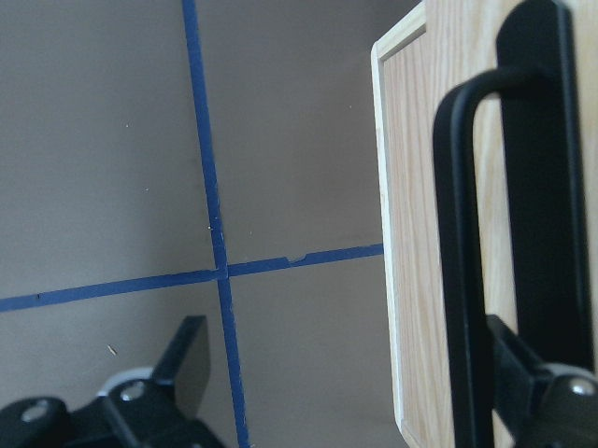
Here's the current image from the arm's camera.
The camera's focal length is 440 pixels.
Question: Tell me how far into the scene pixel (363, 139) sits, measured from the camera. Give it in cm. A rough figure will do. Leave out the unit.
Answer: 36

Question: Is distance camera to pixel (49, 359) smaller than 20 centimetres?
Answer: No

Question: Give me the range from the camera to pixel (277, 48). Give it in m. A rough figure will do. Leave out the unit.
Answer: 0.34

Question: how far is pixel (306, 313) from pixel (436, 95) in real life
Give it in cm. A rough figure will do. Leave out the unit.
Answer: 20

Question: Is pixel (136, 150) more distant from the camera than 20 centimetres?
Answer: Yes

